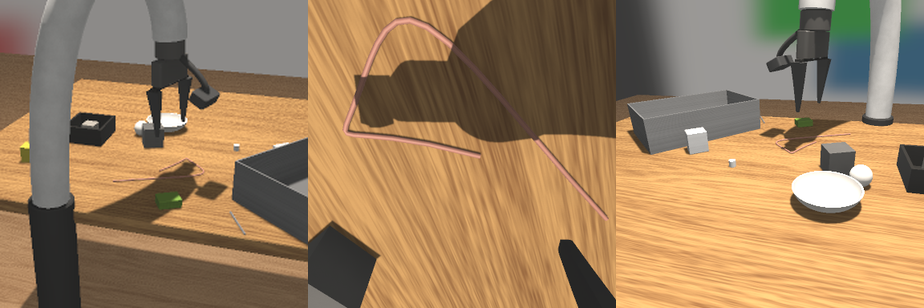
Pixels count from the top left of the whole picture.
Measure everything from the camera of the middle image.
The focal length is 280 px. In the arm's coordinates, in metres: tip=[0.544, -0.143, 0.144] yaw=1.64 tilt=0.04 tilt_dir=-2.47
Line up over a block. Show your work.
Block: pixel (324, 276)
Spot straight below the gripper: (439, 146)
Offset right in the image ~ -0.080 m
Offset up in the image ~ -0.086 m
Image right, in the arm's axes = (cos(yaw), sin(yaw)) = (cos(1.64), sin(1.64)) = (-0.069, 0.998)
Image up, in the arm's axes = (-sin(yaw), cos(yaw)) = (-0.998, -0.069)
Move = offset right * image right + offset up * image up = -0.080 * (-0.069, 0.998) + (-0.086) * (-0.998, -0.069) = (0.091, -0.074) m
New position = tip + move = (0.544, -0.143) + (0.091, -0.074) = (0.635, -0.217) m
Length of the move = sqrt(0.091**2 + (-0.074)**2) = 0.117 m
Lined up before the move (within 0.02 m)? 0.117 >= 0.02, so no
